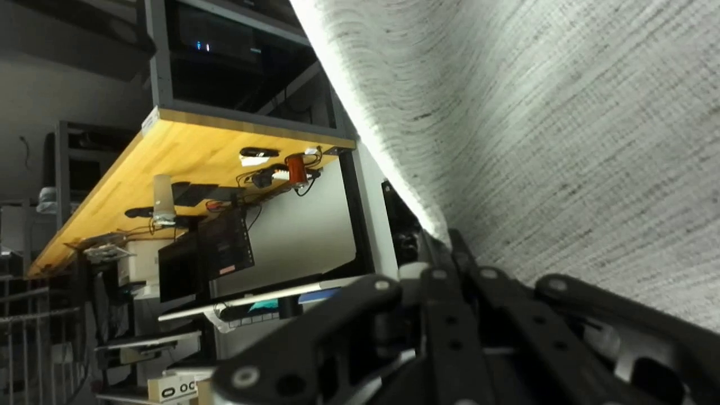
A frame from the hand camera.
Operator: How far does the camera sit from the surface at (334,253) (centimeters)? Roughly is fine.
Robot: About 222 centimeters.
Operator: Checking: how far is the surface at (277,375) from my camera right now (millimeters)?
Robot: About 87 millimeters.
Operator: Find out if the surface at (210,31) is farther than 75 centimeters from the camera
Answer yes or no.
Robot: Yes.
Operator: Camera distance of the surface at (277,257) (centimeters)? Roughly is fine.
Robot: About 250 centimeters.
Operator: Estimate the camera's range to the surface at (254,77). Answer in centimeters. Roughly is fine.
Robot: About 182 centimeters.
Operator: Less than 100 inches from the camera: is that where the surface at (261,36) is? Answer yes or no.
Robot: Yes.
